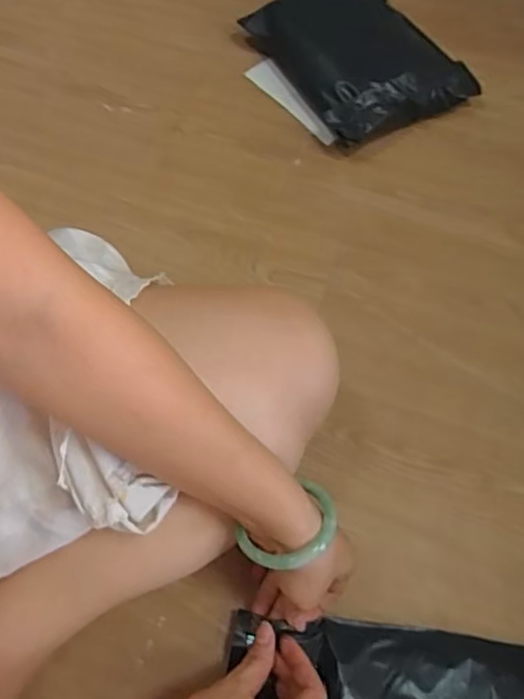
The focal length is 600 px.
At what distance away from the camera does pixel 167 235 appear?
0.636m

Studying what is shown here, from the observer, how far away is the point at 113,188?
654 millimetres

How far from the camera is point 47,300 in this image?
0.880ft

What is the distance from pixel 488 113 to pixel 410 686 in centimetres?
60.3

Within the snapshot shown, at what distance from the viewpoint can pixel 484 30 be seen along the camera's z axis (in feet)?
2.570

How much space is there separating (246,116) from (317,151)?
0.095m

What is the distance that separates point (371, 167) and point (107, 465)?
0.469m

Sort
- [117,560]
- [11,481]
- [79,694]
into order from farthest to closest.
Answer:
[79,694]
[117,560]
[11,481]

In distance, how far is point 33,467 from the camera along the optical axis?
1.268 ft

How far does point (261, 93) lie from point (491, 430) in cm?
45.2

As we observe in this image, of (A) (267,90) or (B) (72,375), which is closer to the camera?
(B) (72,375)

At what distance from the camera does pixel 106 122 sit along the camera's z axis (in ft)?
2.250

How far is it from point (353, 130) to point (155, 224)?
0.238 m

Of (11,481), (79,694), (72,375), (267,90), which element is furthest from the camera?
(267,90)

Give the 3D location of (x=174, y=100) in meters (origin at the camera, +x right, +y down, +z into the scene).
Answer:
(-0.112, -0.307, 0.704)

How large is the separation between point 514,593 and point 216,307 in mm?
341

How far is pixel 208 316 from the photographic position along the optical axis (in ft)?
1.412

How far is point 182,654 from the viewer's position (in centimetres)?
49.0

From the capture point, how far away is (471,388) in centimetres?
60.0

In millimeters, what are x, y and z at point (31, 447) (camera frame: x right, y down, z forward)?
(-155, 63, 384)

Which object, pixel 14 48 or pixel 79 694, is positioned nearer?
pixel 79 694

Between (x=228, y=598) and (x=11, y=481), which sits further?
(x=228, y=598)

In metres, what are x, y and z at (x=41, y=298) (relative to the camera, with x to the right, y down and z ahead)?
(-0.104, -0.025, 0.266)
